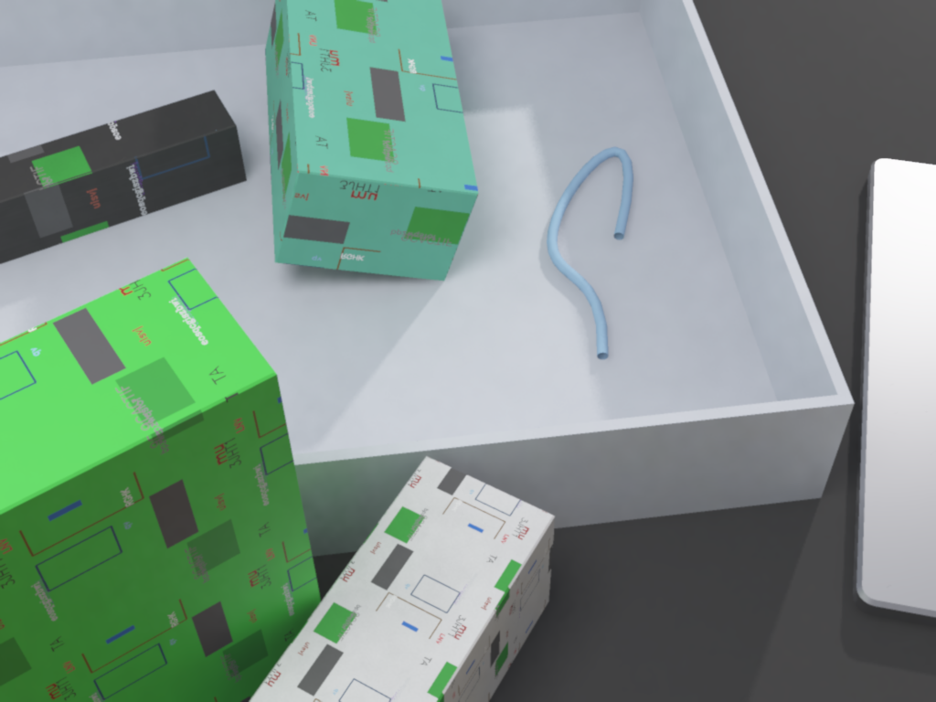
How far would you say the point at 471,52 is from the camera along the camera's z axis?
0.860 m

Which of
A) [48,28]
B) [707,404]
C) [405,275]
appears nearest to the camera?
[707,404]

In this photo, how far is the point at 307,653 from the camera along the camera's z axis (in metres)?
0.506

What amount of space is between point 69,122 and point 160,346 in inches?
17.62

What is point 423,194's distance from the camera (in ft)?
2.215

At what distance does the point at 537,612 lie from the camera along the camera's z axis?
1.930 feet

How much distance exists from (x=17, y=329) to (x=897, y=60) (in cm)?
57.2

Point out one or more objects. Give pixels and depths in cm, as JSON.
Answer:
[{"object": "box", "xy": [366, 137], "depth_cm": 68.5}]

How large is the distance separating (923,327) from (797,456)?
0.446 ft

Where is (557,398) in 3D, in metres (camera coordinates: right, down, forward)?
(0.046, 0.025, 0.674)

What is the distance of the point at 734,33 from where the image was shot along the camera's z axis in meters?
0.875

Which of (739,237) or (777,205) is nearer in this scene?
(739,237)

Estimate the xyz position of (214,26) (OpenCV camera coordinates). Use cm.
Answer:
(-16.5, -21.1, 85.2)

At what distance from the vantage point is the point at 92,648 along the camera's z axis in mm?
454

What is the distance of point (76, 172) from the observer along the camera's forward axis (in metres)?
0.724

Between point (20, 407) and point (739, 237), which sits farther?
point (739, 237)

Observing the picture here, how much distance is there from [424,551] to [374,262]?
21.9cm

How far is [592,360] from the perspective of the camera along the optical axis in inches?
27.17
